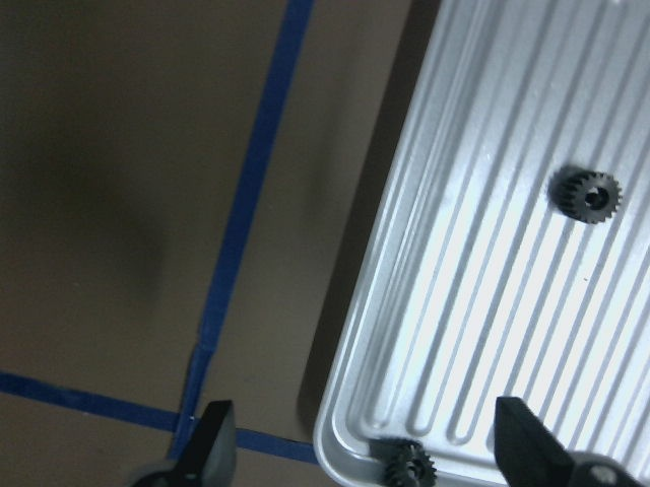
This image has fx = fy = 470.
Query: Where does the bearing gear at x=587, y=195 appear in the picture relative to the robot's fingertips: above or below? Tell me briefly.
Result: The bearing gear at x=587, y=195 appears above the robot's fingertips in the picture.
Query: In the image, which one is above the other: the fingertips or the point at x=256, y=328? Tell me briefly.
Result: In the image, the point at x=256, y=328 is above the fingertips.
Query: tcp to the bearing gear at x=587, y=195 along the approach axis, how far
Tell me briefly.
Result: 4.3 cm along the approach axis.
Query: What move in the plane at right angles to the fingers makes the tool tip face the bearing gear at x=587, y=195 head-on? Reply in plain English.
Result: 9.7 cm to the right and 7.5 cm up to line up with the bearing gear at x=587, y=195.
